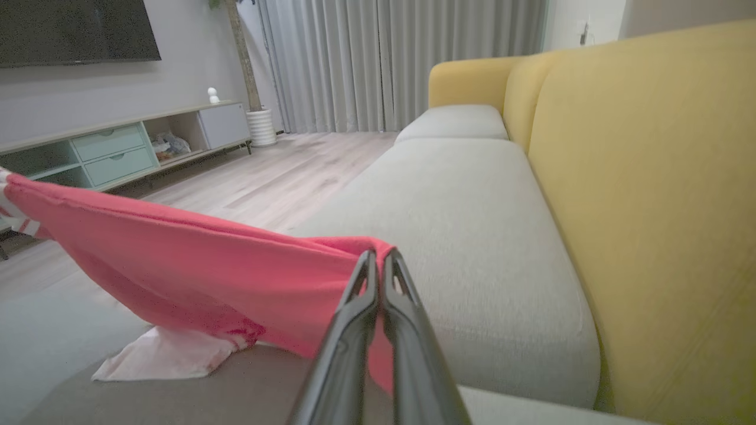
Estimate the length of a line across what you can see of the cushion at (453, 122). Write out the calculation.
Real size ≈ 51.1 cm
Endpoints: (410, 124), (502, 121)
Size in the image = sqrt((502 - 410)^2 + (124 - 121)^2) = 92 px
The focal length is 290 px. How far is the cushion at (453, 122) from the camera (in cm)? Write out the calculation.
Depth = focal length * real size / size in the image = 290 * 51.1 / 92 = 161.1 cm
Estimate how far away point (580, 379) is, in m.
0.35
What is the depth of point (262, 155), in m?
2.78
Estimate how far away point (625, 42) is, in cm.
58.2
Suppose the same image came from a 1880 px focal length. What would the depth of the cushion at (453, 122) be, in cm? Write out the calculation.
Depth = focal length * real size / size in the image = 1880 * 51.1 / 92 = 1044.2 cm
